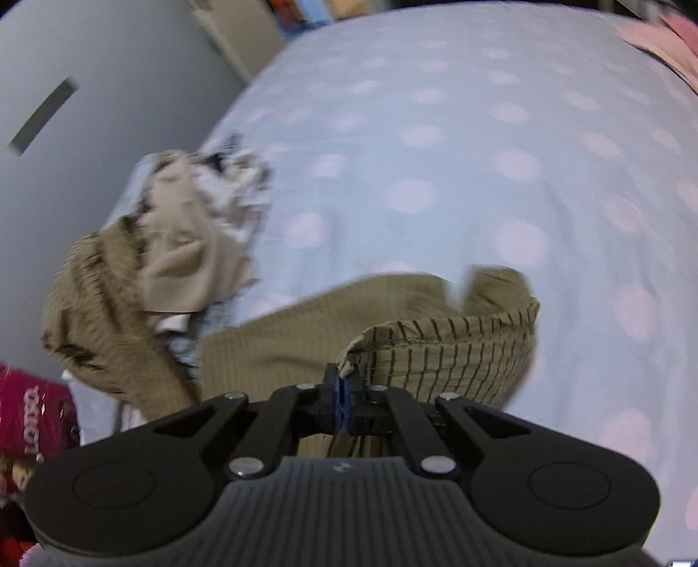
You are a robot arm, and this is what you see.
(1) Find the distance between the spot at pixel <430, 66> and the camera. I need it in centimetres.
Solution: 59.7
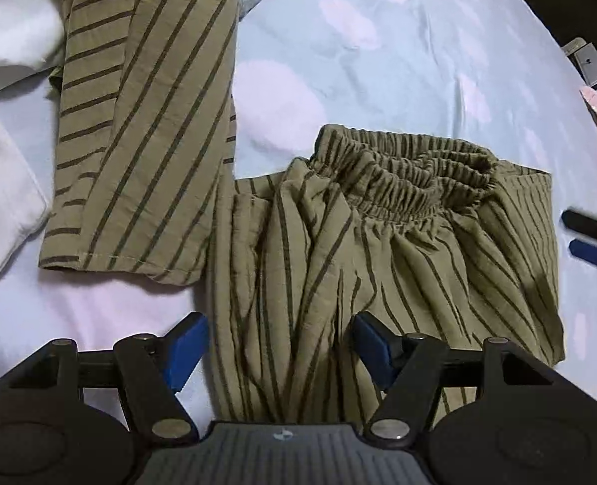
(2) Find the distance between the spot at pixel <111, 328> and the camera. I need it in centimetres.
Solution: 14.2
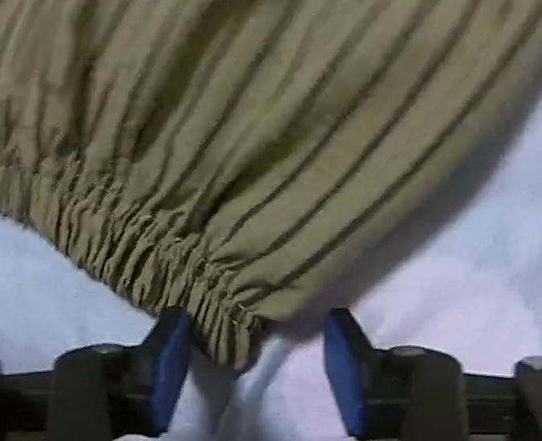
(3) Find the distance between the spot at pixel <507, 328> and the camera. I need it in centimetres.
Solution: 15.5
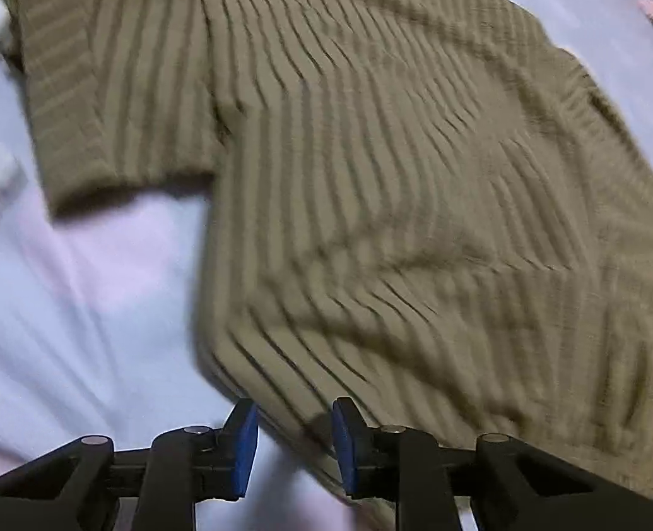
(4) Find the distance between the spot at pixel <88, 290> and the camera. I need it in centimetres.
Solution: 17.7
